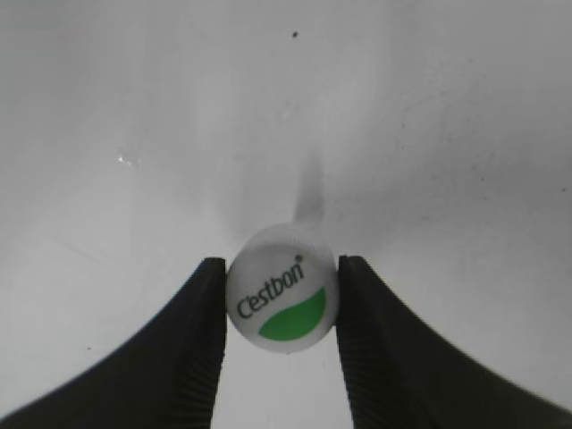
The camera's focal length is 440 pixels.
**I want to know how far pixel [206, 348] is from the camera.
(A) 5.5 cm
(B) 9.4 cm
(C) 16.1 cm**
B

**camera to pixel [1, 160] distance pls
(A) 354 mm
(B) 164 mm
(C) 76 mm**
B

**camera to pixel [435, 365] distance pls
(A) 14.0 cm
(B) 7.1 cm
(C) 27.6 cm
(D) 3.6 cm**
B

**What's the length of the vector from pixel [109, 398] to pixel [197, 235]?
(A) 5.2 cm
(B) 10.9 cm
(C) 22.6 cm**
B

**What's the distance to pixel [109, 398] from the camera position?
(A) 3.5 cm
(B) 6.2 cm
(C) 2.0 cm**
B

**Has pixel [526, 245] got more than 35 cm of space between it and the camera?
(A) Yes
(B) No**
B

